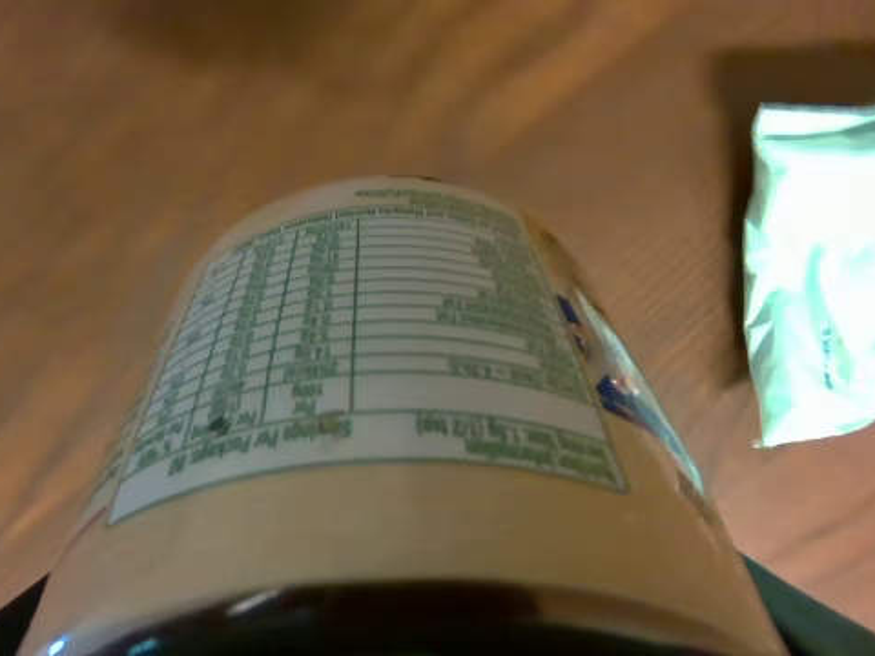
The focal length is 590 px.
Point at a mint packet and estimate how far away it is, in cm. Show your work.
Pixel: (854, 228)
Edge pixels: (854, 108), (854, 429)
Span in the image = 429 − 108 = 321 px
True span ≈ 12.2 cm
Depth = focal length × true span ÷ span in the image = 590 × 12.2 ÷ 321 = 22.4 cm
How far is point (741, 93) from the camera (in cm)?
21.6
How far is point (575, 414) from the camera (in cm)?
6.3
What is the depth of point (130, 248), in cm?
21.1
